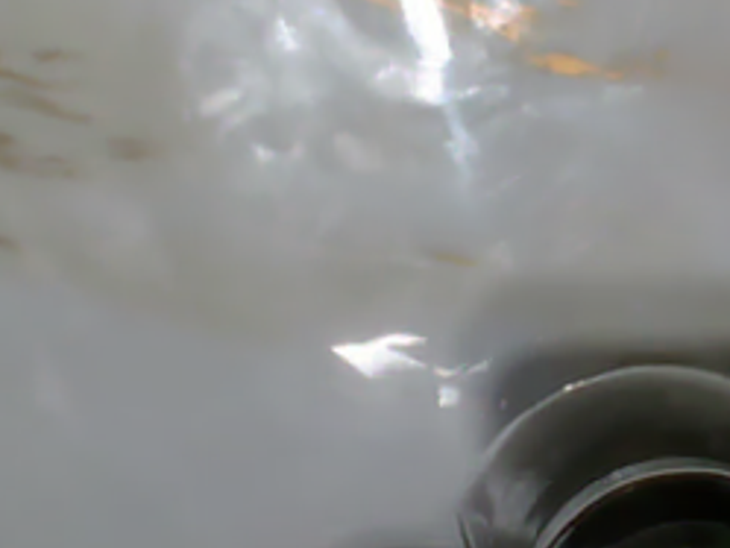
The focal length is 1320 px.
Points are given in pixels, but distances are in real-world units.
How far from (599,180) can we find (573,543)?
0.098 meters

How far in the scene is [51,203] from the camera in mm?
283

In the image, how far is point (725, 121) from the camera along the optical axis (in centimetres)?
27.0

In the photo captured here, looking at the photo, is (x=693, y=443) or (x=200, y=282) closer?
(x=693, y=443)

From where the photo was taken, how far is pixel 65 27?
0.918 ft

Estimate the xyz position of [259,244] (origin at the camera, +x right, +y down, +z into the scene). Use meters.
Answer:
(-0.022, -0.006, 0.280)

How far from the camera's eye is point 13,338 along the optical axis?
28.5cm

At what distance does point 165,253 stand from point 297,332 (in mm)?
32

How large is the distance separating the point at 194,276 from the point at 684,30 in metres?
0.114

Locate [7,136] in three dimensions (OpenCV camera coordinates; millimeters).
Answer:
(-74, -29, 282)

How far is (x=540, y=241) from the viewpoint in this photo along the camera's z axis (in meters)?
0.275

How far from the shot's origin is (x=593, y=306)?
0.275 metres

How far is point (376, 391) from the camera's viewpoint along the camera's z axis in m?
0.280

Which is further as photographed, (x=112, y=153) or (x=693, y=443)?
(x=112, y=153)

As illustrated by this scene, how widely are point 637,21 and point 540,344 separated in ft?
0.229

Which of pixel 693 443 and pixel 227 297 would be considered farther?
pixel 227 297

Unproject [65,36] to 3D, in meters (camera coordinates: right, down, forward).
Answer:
(-0.061, -0.049, 0.280)

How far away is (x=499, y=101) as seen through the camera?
27.4 cm

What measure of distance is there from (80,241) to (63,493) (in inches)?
2.11

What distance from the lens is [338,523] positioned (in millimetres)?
283
